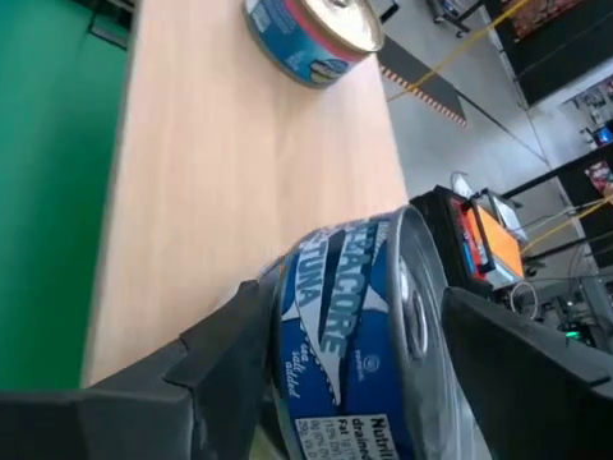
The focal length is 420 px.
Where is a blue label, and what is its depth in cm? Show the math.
Location: (302, 55)
Edge pixels: (275, 59), (303, 29)
Span in pixels = sqrt((303 - 275)^2 + (59 - 29)^2) = 41 px
Physical span ≈ 2.5 cm
Depth = focal length * physical span / span in pixels = 420 * 2.5 / 41 = 25.6 cm
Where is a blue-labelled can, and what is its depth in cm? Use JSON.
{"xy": [318, 36], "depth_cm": 24.2}
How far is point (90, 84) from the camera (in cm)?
33.1
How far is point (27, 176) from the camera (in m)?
0.273
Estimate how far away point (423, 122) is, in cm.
292.1
